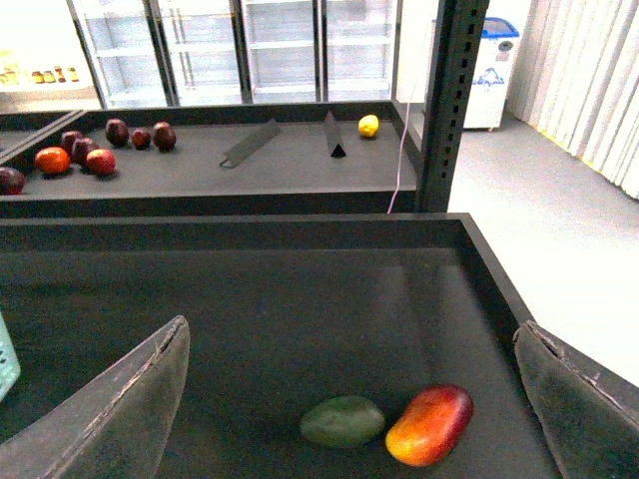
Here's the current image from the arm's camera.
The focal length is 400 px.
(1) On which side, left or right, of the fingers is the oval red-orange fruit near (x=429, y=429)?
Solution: Hmm, right.
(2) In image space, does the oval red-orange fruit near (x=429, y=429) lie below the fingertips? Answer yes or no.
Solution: Yes.
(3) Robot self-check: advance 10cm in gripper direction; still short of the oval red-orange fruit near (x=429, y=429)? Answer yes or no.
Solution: yes
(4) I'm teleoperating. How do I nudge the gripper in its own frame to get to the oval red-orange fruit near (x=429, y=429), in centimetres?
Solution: It's 11.5cm right, 33.4cm down and 20.6cm forward in the gripper's frame.
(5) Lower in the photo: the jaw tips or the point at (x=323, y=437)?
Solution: The point at (x=323, y=437) is lower in the photo.
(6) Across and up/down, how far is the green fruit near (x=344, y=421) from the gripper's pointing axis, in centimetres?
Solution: The alignment correction needed for the green fruit near (x=344, y=421) in the gripper frame is 2.1cm right and 33.8cm down.
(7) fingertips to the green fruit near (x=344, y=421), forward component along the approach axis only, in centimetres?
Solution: Around 21.8cm forward.
